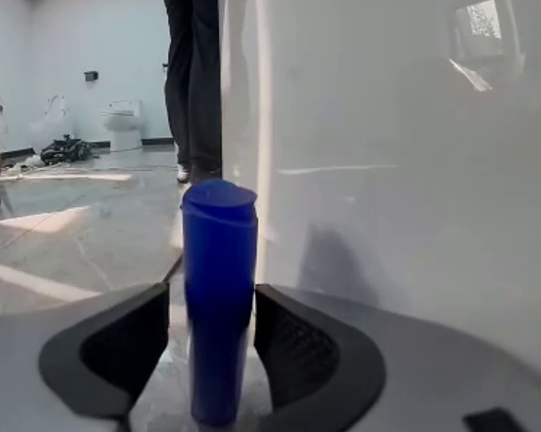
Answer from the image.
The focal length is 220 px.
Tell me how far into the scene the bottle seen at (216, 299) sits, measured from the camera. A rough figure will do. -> About 9 cm.
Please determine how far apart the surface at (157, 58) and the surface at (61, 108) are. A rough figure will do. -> About 145 cm.
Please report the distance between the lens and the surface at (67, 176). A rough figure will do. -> About 79 cm.
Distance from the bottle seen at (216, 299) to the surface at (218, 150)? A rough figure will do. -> About 57 cm.
